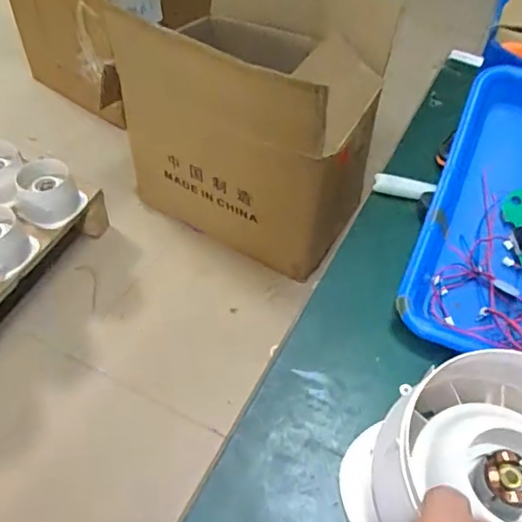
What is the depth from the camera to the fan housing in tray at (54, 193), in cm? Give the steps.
Opposite edges: (14, 200), (86, 200)
True size across the view ≈ 16.8 cm
Size in the image = 86 − 14 = 72 px
Focal length ≈ 530 px
Distance = focal length × true size / size in the image = 530 × 16.8 / 72 = 123.7 cm
